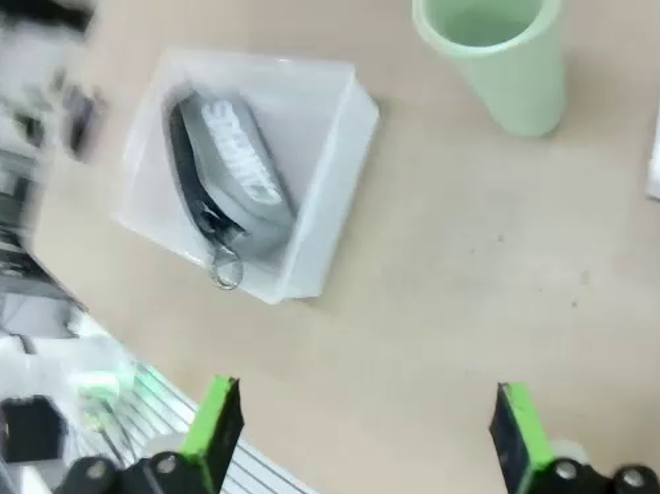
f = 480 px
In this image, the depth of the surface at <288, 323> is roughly 42 centimetres.
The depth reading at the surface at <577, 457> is 9 centimetres.
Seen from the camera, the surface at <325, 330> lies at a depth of 40 centimetres.
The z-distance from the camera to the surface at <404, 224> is 37 centimetres.
